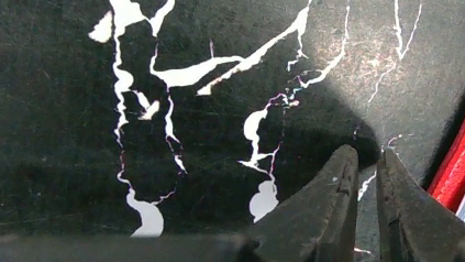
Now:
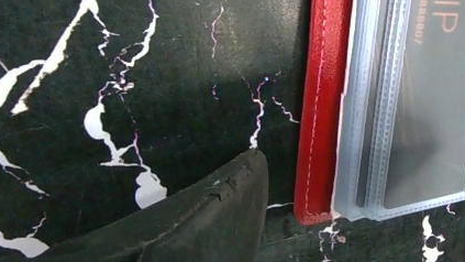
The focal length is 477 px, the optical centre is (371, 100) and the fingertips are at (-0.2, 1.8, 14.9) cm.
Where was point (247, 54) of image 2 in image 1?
[395, 109]
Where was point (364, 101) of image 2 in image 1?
out of view
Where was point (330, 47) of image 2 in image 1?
out of view
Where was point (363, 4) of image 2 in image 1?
out of view
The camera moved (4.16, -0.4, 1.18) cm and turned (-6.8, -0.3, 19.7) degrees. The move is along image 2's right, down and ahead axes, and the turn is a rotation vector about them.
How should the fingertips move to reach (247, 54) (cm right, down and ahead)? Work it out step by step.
Match in image 1: (395, 109)
Lens distortion: small
Without the rotation = (395, 109) rotated by (6.8, 0.3, -19.7) degrees = (390, 44)
Disparity in x = 390 - 247 = 143 px
Pixels from centre = 390 - 371 = 19 px
Depth = (focal length * move right - pixels from centre * move ahead) / disparity = (477 * 4.16 - 19 * 1.18) / 143 = (1984.32 - 22.42) / 143 = 1961.9 / 143 = 13.7 cm
Right of the camera = (x - centre x) * depth / focal length = (247 - 371) * 13.7 / 477 = -3.6 cm
Down from the camera = (y - centre y) * depth / focal length = (54 - 100) * 13.7 / 477 = -1.3 cm
From the fingertips = (right, down, depth) - fingertips = (-3.6, -1.3, 13.7) - (-0.2, 1.8, 14.9) = (-3.4, -3.1, -1.2) cm
If I closed now, would that point be between the fingertips? no
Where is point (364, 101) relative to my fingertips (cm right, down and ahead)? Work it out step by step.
Match in image 1: out of view, so can't triangulate
Depth by eye ~ 14.4 cm
Right of the camera = (x - centre x) * depth / focal length = (364 - 371) * 14.4 / 477 = -0.2 cm
Down from the camera = (y - centre y) * depth / focal length = (101 - 100) * 14.4 / 477 = 0.0 cm
From the fingertips = (right, down, depth) - fingertips = (-0.2, 0.0, 14.4) - (-0.2, 1.8, 14.9) = (0.0, -1.8, -0.5) cm
If I closed now, would that point be between the fingertips? maybe
